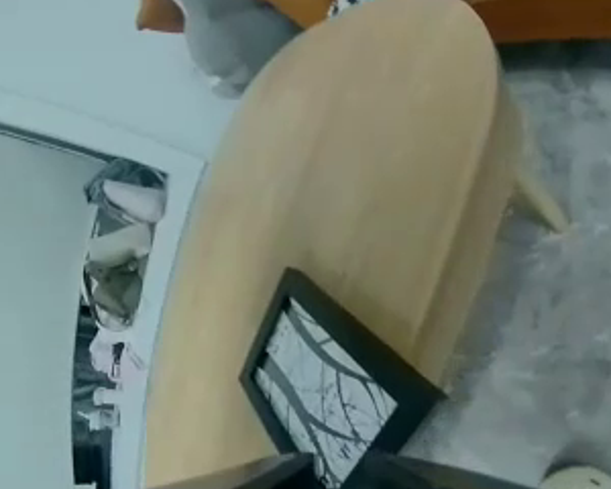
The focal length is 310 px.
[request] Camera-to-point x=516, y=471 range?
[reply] 36.9 cm
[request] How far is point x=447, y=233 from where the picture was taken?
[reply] 15.2 cm
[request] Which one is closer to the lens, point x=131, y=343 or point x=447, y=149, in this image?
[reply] point x=447, y=149
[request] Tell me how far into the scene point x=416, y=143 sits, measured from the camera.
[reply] 18.8 cm
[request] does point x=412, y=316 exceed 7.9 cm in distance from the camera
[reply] yes
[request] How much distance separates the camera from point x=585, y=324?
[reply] 37.4 cm
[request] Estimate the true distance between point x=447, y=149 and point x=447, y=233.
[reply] 5.2 cm
